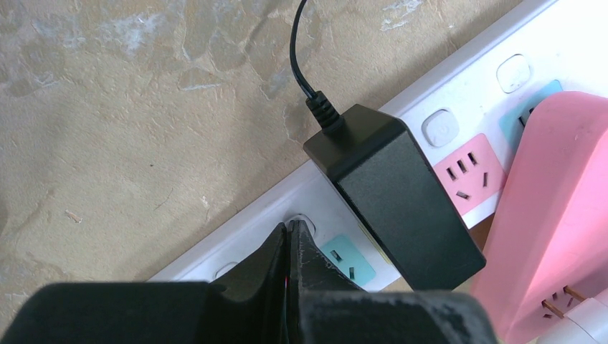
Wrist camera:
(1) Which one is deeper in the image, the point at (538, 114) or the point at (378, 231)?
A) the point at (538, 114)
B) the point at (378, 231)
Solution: A
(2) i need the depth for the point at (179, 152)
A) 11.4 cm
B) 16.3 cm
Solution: B
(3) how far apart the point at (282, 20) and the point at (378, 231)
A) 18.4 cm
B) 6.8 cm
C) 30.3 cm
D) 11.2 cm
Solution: D
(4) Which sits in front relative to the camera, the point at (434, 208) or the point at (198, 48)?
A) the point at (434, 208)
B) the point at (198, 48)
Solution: A
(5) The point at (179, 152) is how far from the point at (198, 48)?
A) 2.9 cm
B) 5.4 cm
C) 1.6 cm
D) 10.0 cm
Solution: B
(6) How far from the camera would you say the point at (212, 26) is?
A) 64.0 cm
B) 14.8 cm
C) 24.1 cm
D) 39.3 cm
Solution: B
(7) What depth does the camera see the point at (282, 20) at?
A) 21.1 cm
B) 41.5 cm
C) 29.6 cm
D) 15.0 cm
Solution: D
